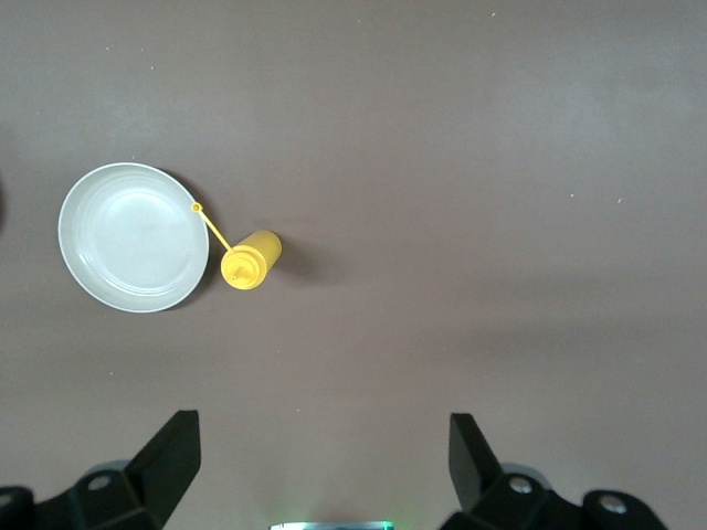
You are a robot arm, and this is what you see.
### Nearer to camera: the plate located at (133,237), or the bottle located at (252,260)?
bottle

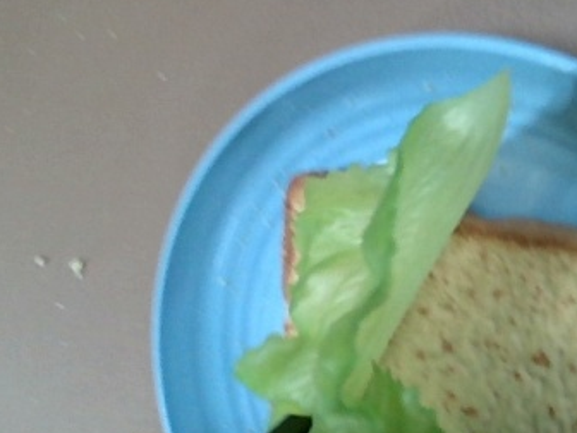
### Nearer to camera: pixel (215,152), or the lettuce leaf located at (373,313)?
lettuce leaf located at (373,313)

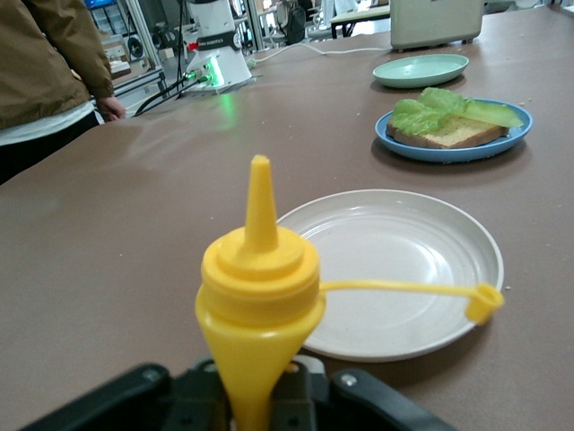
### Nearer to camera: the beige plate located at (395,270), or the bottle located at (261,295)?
bottle

